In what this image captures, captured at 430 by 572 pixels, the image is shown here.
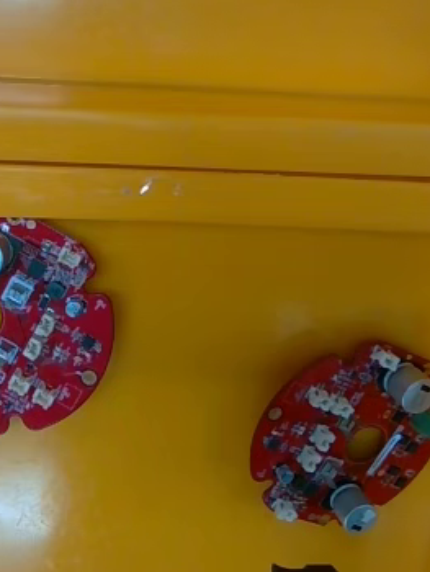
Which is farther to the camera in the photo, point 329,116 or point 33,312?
point 33,312

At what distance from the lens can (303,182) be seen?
190 mm

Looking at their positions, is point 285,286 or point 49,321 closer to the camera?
point 49,321

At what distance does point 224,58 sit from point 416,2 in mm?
72

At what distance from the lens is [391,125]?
0.623ft

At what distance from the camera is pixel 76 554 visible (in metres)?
0.30

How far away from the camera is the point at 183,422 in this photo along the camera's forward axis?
0.28m

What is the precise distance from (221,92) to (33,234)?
0.288ft

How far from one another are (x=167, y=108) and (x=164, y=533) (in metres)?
0.20

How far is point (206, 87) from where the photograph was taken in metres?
0.24

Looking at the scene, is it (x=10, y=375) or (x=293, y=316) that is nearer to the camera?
(x=10, y=375)

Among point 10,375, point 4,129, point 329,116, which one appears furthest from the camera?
point 10,375

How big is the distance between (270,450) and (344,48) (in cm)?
16.3

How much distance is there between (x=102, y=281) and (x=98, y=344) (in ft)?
0.08

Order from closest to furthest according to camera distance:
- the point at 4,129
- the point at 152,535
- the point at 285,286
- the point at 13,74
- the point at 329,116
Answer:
1. the point at 4,129
2. the point at 329,116
3. the point at 13,74
4. the point at 285,286
5. the point at 152,535

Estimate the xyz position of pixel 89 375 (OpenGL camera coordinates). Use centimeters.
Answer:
(-5.0, -3.6, -25.2)

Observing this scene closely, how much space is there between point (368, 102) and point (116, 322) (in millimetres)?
129

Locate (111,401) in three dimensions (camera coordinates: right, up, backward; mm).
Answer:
(-44, -50, -273)

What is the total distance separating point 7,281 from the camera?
9.48 inches

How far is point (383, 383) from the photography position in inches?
10.94

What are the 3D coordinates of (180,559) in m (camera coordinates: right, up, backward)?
(-0.017, -0.132, -0.308)

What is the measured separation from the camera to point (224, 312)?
269mm

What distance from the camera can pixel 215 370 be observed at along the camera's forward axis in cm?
27.7
